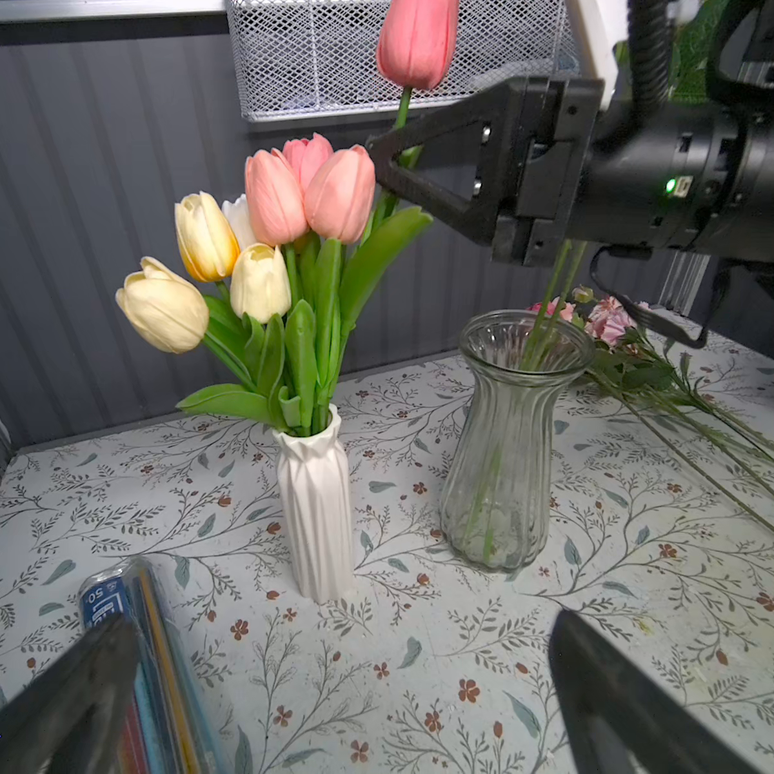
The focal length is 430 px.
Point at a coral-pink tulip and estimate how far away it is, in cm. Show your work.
Location: (416, 41)
Endpoints: (378, 41), (455, 46)
Size in the image = √((455 − 378)² + (46 − 41)²) = 77 px
Physical size ≈ 3.6 cm
Depth = focal length × physical size / size in the image = 430 × 3.6 / 77 = 20.1 cm
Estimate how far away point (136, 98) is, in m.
0.466
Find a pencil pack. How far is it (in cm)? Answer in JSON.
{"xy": [136, 602], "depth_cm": 34.9}
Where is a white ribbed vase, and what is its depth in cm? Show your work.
Location: (316, 508)
Endpoints: (282, 509), (351, 501)
Size in the image = √((351 − 282)² + (509 − 501)²) = 69 px
Physical size ≈ 5.5 cm
Depth = focal length × physical size / size in the image = 430 × 5.5 / 69 = 34.3 cm
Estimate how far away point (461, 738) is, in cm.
31.5
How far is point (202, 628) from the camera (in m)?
0.392
